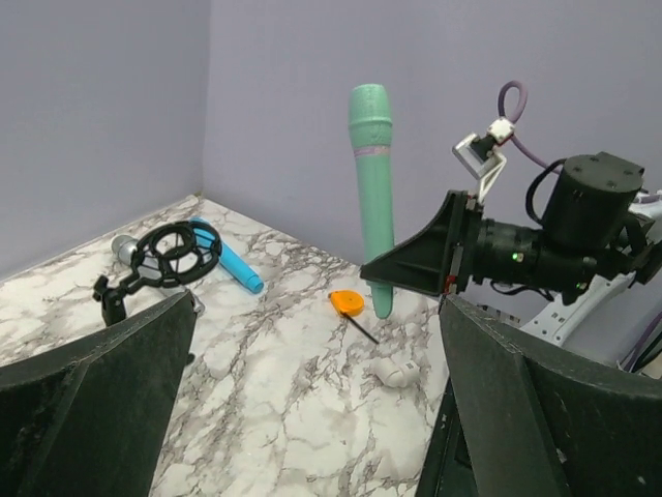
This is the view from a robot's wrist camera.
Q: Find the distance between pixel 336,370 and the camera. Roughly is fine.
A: 65 centimetres
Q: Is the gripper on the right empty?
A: No, it is holding a mint-green microphone-shaped object.
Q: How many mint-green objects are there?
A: There is one mint-green object.
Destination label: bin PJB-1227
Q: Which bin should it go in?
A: It should go in bin PJB-1227.
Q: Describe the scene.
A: A black robot gripper on the right holds a mint-green microphone-shaped object upright above a white marble-patterned surface. On the surface are a black stand with rings, a blue cylindrical object, a silver object and a small orange item with a dark handle. Plain grey walls stand behind, and two dark gripper fingers show at the bottom edges.
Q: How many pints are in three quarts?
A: There are six pints in three quarts.
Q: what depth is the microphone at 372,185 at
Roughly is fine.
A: 40 centimetres
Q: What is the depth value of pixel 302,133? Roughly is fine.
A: 88 centimetres
